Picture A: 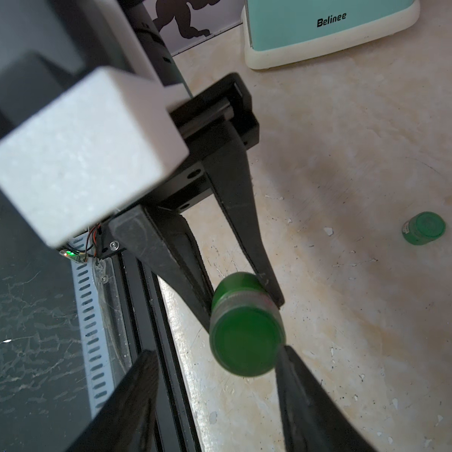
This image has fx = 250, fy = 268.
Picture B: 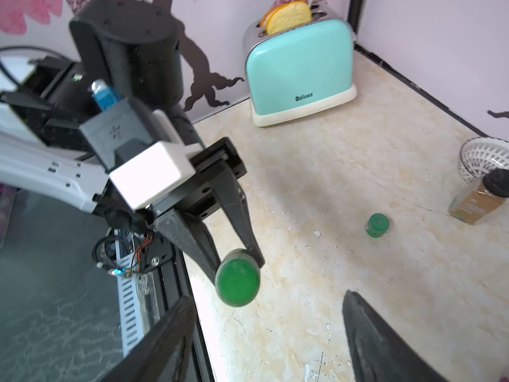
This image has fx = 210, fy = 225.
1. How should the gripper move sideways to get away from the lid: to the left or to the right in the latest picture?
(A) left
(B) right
A
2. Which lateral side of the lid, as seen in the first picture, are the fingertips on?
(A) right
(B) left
B
